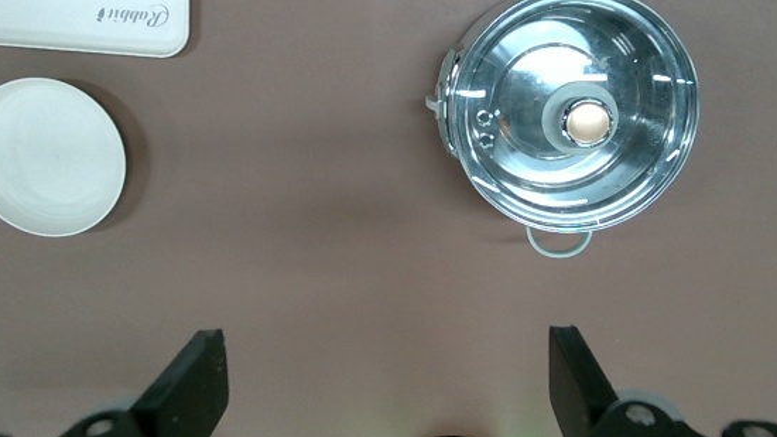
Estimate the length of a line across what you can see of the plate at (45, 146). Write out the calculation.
Real size ≈ 19.8 cm
Edges: (47, 79), (47, 235)
Size in the image = 235 − 79 = 156 px
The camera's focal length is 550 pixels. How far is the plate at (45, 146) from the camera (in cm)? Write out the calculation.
Distance = focal length × real size ÷ size in the image = 550 × 19.8 ÷ 156 = 69.8 cm
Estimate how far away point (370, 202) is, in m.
0.689
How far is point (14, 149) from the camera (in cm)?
68.2
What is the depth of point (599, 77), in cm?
61.2
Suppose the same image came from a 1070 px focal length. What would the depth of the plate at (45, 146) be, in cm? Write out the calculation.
Distance = focal length × real size ÷ size in the image = 1070 × 19.8 ÷ 156 = 135.8 cm
